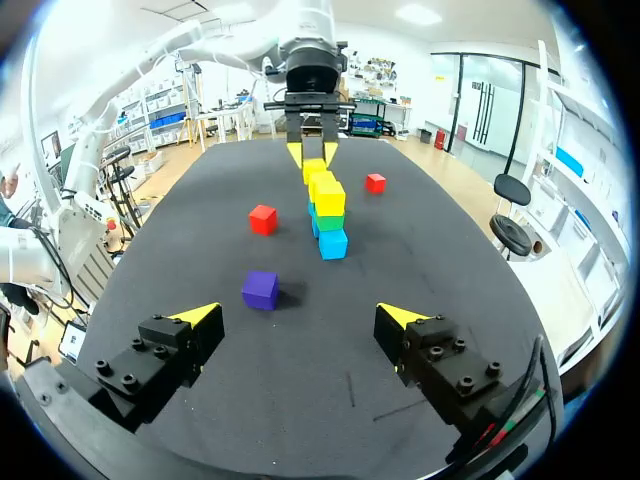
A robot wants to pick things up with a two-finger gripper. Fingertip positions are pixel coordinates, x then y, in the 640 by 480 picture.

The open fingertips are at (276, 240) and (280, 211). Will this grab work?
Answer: No

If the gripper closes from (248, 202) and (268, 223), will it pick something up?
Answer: No

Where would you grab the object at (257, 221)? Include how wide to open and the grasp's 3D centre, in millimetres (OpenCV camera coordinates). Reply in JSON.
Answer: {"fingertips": [[243, 219], [281, 236]], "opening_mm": 75, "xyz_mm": [-67, -8, 309]}

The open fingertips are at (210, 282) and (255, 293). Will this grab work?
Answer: No

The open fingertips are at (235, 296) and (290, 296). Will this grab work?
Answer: Yes

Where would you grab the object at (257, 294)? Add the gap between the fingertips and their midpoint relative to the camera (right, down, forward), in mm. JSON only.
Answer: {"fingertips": [[240, 291], [286, 298]], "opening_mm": 53, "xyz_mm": [-47, 68, 219]}

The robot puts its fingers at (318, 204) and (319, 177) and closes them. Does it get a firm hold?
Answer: No

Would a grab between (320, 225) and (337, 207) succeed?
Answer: No

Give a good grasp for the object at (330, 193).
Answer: [[293, 196], [355, 208]]

